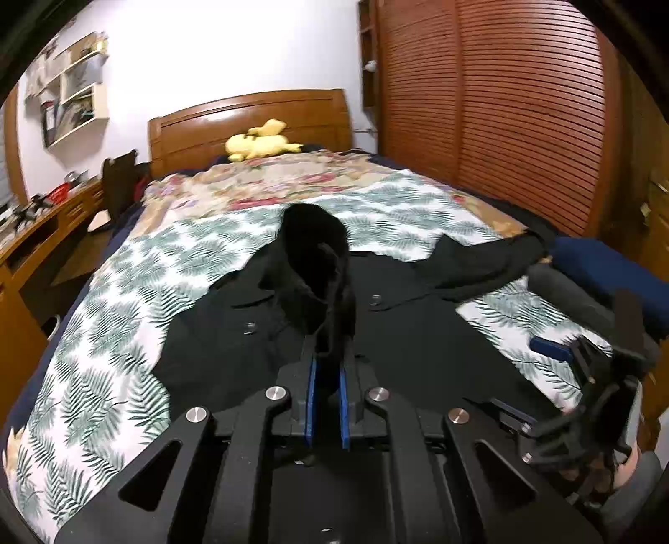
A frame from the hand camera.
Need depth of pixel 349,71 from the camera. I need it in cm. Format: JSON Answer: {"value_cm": 140.5}
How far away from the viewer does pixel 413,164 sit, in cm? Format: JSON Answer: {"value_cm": 121.5}
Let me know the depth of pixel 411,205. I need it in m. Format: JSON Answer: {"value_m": 0.743}
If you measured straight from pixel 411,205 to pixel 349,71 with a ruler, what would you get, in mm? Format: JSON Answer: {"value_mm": 1454}
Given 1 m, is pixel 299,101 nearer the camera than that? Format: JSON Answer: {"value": false}
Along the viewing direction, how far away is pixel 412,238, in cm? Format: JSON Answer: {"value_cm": 58.9}
